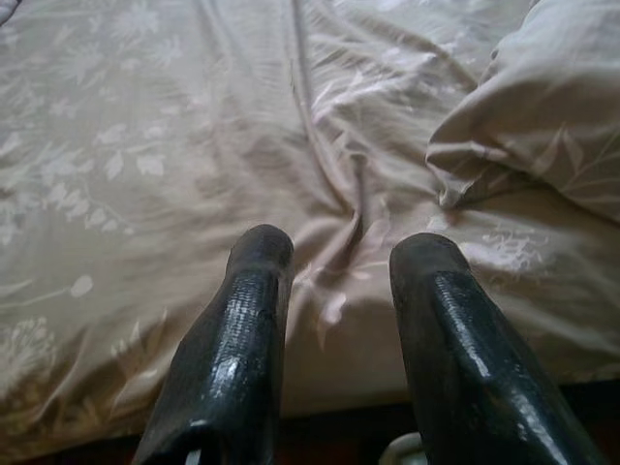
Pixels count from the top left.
Input: What's the depth to pixel (x=40, y=291)? Tell me briefly.
Output: Depth: 33.9 centimeters.
Input: Judging from the image, how far is pixel (x=452, y=70) from pixel (x=193, y=124)? Tell me briefly.
Output: Just about 28.4 centimeters.
Input: Which is at a greater distance from the camera, pixel (x=193, y=124) or pixel (x=571, y=69)? Tell me briefly.
Output: Pixel (x=193, y=124), I'd say.
Input: So how far away from us is pixel (x=271, y=247) in this picture? Tell me briefly.
Output: Depth: 8.9 centimeters.
